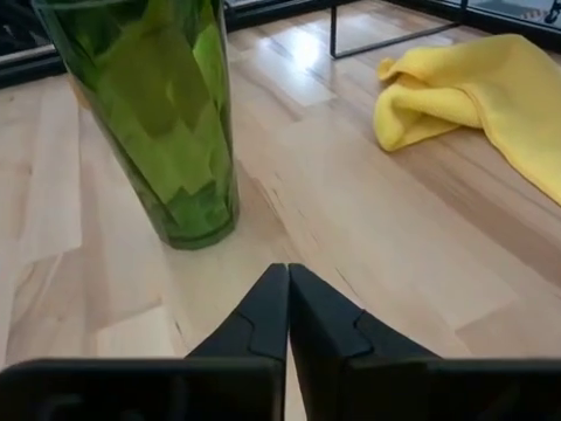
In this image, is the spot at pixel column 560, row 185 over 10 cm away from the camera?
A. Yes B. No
A
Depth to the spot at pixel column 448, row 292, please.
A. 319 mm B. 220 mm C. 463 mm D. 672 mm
B
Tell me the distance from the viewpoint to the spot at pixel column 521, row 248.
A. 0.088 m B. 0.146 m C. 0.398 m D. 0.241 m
D
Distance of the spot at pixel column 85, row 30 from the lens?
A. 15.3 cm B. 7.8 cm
A
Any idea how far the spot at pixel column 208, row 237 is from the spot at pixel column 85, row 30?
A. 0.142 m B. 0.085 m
A
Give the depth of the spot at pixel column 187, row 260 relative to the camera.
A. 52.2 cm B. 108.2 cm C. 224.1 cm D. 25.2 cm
D
